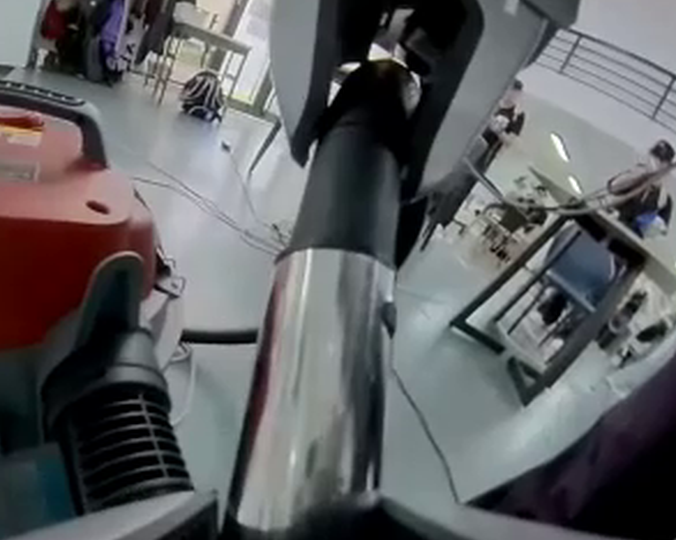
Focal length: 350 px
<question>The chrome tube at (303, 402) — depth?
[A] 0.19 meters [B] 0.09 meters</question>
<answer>[B] 0.09 meters</answer>
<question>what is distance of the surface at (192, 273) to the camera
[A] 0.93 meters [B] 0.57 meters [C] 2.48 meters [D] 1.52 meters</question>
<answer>[A] 0.93 meters</answer>
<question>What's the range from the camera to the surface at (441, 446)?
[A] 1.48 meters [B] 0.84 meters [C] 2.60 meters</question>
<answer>[B] 0.84 meters</answer>
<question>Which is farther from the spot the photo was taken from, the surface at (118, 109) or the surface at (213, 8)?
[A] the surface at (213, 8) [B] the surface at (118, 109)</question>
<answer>[A] the surface at (213, 8)</answer>
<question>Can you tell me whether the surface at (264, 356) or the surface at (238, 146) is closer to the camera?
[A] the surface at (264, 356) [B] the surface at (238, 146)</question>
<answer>[A] the surface at (264, 356)</answer>
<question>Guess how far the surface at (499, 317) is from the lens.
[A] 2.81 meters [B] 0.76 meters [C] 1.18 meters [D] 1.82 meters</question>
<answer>[D] 1.82 meters</answer>
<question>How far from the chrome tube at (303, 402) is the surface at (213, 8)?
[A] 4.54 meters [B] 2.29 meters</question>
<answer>[A] 4.54 meters</answer>
